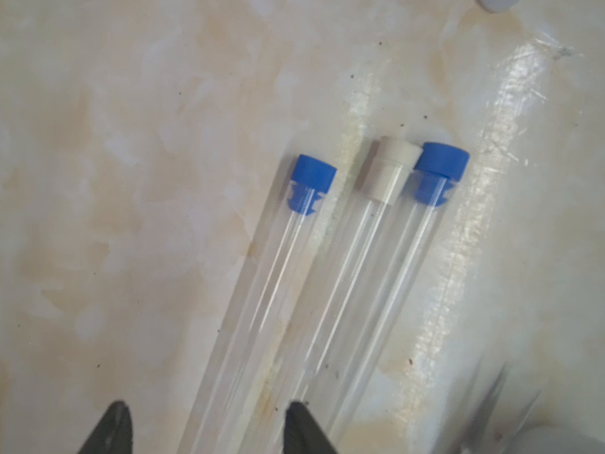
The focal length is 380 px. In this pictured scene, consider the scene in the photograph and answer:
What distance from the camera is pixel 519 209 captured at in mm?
173

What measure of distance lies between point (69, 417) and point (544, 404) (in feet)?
0.667

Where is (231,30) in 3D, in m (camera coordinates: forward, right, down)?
(0.153, -0.030, -0.077)

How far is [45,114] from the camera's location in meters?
0.147

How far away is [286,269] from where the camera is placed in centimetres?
16.6

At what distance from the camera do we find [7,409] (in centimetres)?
16.0

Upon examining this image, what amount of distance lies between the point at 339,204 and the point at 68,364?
0.142 meters

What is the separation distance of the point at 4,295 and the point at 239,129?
0.439ft

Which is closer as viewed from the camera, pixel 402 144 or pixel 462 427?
pixel 402 144

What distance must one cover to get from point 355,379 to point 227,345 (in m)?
0.056

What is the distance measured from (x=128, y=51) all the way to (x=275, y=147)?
7.5cm

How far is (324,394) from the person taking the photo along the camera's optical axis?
0.174m

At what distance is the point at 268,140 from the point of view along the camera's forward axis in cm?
15.9

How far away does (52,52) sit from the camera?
145 millimetres

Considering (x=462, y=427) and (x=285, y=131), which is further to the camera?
(x=462, y=427)

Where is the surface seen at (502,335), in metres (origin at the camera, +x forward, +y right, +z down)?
(0.178, 0.075, 0.040)

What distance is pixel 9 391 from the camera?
0.523 ft

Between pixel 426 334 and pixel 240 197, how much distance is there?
9.2cm

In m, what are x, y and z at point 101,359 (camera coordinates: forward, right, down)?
(0.162, -0.093, 0.058)

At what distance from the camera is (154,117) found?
0.153 metres
